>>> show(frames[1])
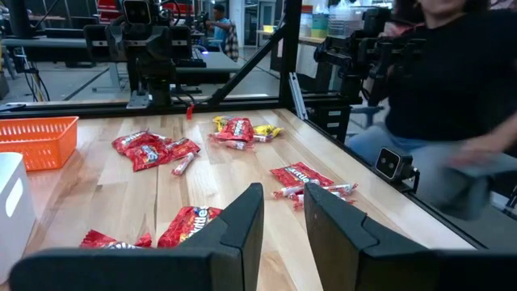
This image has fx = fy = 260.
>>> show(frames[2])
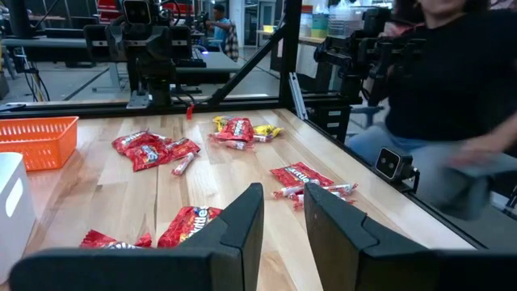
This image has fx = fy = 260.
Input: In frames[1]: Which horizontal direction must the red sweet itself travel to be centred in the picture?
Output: right
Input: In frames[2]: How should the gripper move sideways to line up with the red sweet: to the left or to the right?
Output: left
